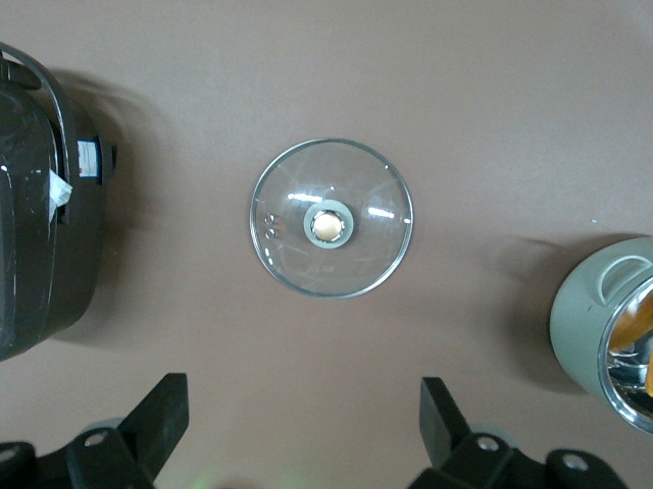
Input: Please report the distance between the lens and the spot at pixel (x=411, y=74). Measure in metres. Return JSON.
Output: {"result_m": 0.552}
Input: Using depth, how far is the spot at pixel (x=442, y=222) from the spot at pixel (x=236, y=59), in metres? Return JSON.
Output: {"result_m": 0.379}
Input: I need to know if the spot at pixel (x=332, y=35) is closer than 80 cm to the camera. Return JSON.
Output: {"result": true}
